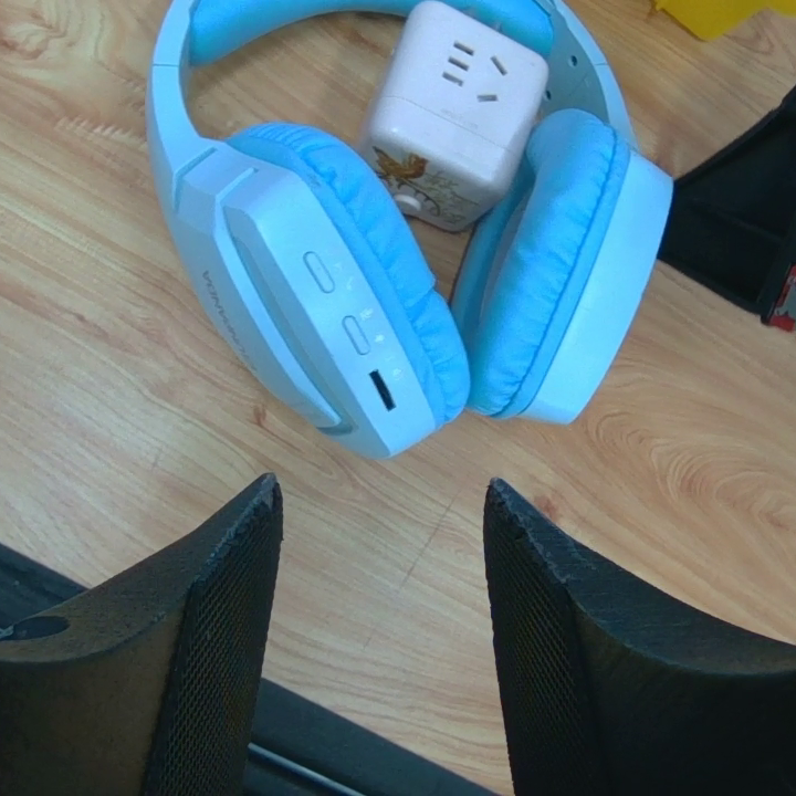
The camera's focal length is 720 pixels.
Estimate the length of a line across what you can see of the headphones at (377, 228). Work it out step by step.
Real span ≈ 14.4 cm
Edge pixels: (168, 228), (663, 228)
Span in pixels = 663 − 168 = 495 px
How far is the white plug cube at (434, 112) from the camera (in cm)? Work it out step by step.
Real span ≈ 5.0 cm
Edge pixels: (381, 90), (523, 150)
Span in pixels = √((523 − 381)² + (150 − 90)²) = 154 px
Distance = focal length × real span / span in pixels = 720 × 5.0 / 154 = 23.4 cm
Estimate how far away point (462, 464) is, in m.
0.310
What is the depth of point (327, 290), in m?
0.183
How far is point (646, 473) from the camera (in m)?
0.334
